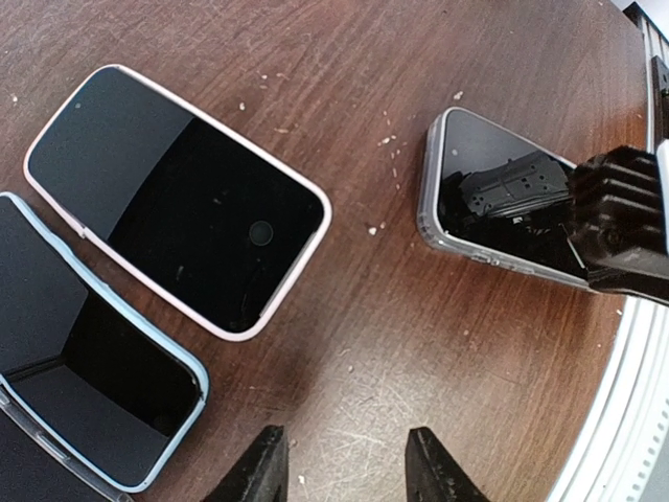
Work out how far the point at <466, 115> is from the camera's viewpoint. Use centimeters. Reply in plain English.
From the lens, the point at <466, 115> is about 16.5 centimeters away.
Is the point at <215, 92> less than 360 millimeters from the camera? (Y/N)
Y
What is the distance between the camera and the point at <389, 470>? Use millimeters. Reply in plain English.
The distance from the camera to the point at <389, 470> is 149 millimeters.
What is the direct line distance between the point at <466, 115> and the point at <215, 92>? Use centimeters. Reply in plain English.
Between the point at <466, 115> and the point at <215, 92>, the distance is 13.0 centimeters.
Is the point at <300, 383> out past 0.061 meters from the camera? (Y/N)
Y
